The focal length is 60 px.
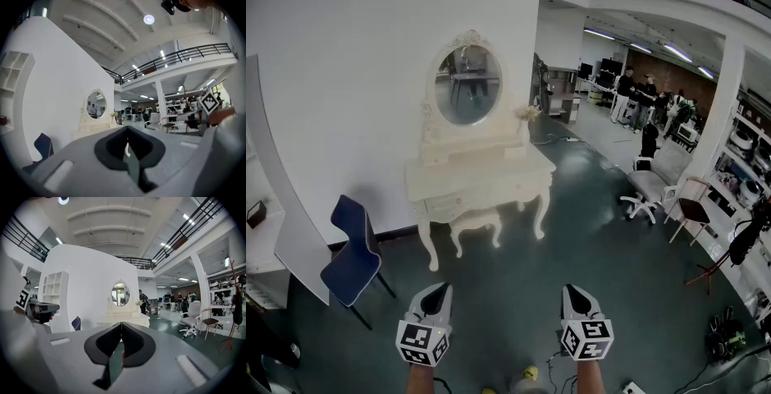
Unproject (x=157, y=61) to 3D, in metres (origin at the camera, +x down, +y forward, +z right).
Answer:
(-2.090, 2.819, 1.875)

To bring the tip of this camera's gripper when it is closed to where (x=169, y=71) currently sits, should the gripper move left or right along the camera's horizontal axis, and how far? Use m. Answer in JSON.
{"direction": "right", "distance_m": 1.933}

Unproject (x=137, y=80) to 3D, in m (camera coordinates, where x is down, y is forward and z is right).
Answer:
(-0.980, 3.162, 0.690)

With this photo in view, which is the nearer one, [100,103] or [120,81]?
[100,103]

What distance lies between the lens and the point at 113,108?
1.53 m

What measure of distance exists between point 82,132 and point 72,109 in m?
0.42

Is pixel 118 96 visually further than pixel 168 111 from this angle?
Yes

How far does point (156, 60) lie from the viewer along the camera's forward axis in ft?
8.65

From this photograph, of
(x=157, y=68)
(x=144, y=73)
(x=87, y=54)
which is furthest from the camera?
(x=144, y=73)

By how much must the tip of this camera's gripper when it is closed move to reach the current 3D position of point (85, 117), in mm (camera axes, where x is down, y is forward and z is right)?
(328, 843, -773)

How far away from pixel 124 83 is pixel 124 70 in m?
2.63

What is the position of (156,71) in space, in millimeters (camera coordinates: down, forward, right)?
(-1242, 2466, 1490)

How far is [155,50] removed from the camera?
11.731 ft

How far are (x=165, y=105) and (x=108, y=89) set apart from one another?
241.1 centimetres

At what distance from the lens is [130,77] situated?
384.3 centimetres

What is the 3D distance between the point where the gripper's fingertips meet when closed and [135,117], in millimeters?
6011

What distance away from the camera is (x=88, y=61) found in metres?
1.13

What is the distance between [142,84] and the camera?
9.858 ft

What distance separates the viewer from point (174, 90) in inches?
157.71

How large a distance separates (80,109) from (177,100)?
334.5 cm

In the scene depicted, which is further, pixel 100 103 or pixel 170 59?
pixel 170 59

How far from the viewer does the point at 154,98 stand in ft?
19.85

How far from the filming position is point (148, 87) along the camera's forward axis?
153.57 inches

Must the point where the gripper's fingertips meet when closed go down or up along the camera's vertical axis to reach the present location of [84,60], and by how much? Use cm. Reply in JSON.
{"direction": "up", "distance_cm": 90.8}

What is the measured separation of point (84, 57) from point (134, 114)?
5.70 m

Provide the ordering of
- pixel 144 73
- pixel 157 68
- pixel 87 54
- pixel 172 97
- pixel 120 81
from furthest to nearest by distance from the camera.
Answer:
pixel 120 81, pixel 144 73, pixel 157 68, pixel 172 97, pixel 87 54

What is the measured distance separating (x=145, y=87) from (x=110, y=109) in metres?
3.21
